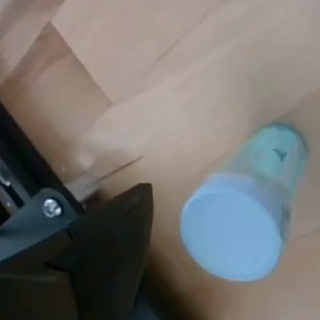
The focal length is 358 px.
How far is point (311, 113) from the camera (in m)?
0.132
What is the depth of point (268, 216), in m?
0.080
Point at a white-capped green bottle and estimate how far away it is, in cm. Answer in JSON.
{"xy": [241, 213], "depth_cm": 8.1}
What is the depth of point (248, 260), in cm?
8.5
